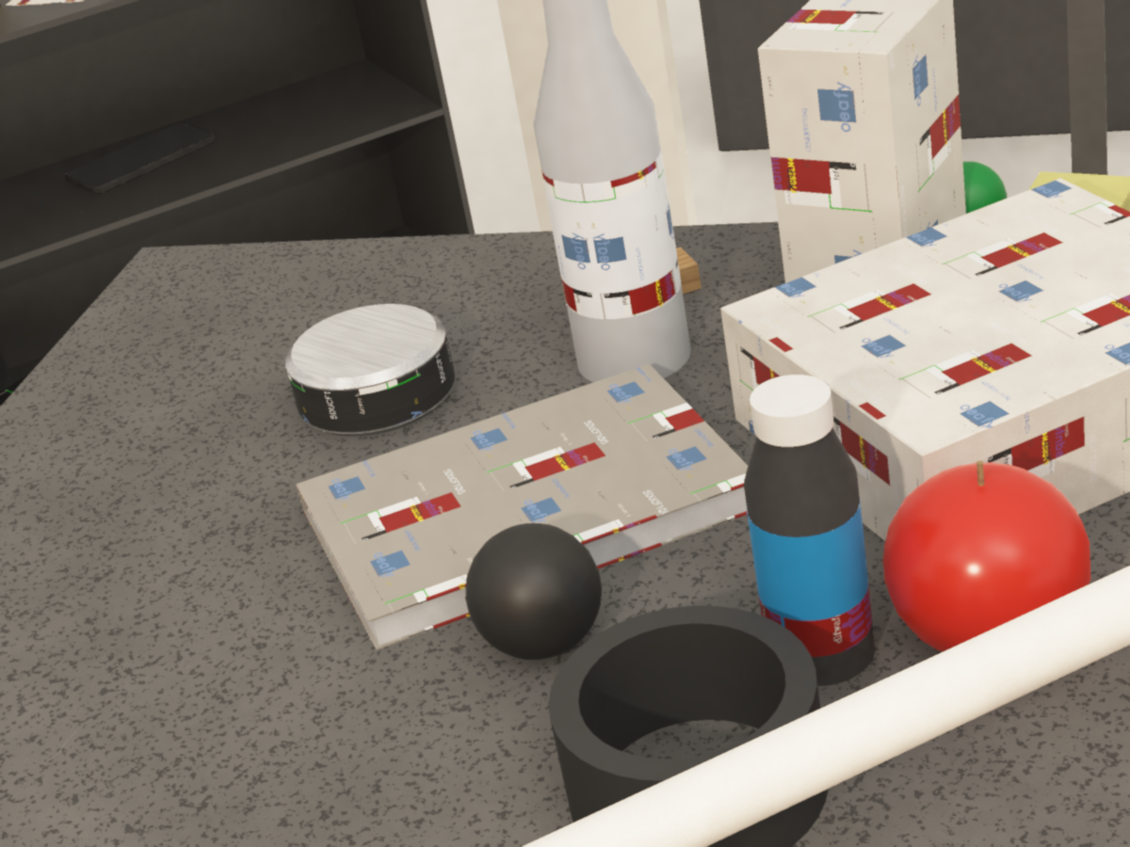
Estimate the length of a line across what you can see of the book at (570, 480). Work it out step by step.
True span ≈ 18.9 cm
Edges: (333, 568), (711, 429)
Span in pixels = √((711 - 333)² + (568 - 429)²) = 403 px
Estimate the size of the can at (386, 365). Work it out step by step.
True span ≈ 8.3 cm
Edges: (292, 389), (449, 350)
Span in pixels = √((449 - 292)² + (389 - 350)²) = 162 px
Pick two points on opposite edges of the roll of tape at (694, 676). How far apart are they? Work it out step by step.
True span ≈ 9.9 cm
Edges: (555, 742), (791, 632)
Span in pixels = √((791 - 555)² + (742 - 632)²) = 260 px
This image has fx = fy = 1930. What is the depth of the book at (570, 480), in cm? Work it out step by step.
Distance = focal length · true span / span in pixels = 1930 · 18.9 / 403 = 90.5 cm
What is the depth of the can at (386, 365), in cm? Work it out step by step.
Distance = focal length · true span / span in pixels = 1930 · 8.3 / 162 = 98.9 cm
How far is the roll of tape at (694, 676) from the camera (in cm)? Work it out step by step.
Distance = focal length · true span / span in pixels = 1930 · 9.9 / 260 = 73.5 cm
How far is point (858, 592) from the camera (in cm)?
74.9
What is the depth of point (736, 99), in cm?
275.4
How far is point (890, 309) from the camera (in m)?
0.883
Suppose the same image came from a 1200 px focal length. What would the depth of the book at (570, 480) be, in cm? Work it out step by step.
Distance = focal length · true span / span in pixels = 1200 · 18.9 / 403 = 56.3 cm
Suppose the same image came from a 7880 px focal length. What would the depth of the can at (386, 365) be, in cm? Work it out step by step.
Distance = focal length · true span / span in pixels = 7880 · 8.3 / 162 = 403.7 cm
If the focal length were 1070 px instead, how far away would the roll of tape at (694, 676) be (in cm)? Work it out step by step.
Distance = focal length · true span / span in pixels = 1070 · 9.9 / 260 = 40.7 cm
